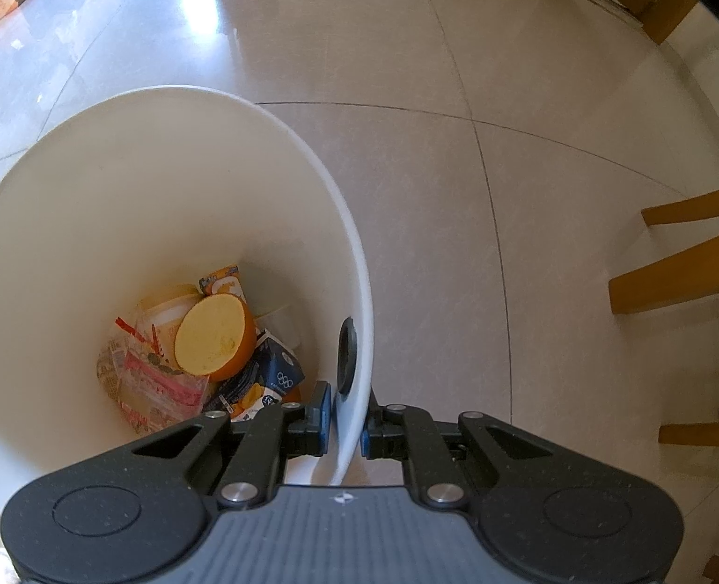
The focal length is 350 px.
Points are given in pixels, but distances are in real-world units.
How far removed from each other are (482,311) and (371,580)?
0.396m

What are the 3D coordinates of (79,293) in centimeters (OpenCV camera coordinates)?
(-18.9, -0.1, 17.7)

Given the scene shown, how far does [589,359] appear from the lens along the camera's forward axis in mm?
416

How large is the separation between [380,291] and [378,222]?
83 mm

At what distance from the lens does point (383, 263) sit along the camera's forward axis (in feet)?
1.293

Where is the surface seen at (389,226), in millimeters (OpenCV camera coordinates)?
(35, -77, 403)

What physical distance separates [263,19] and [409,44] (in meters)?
0.265

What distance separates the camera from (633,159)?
52.5 cm

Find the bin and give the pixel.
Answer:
(121,214)

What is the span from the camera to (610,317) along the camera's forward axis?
0.438 m

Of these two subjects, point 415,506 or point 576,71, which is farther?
point 576,71

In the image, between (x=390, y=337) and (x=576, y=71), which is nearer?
(x=390, y=337)

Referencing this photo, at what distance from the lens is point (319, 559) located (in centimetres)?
3.8

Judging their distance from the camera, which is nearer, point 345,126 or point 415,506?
point 415,506

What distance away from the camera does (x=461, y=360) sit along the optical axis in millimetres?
386

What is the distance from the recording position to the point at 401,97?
44.9 centimetres

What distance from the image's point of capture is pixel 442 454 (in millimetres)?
67

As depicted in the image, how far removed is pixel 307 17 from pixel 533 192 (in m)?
0.491
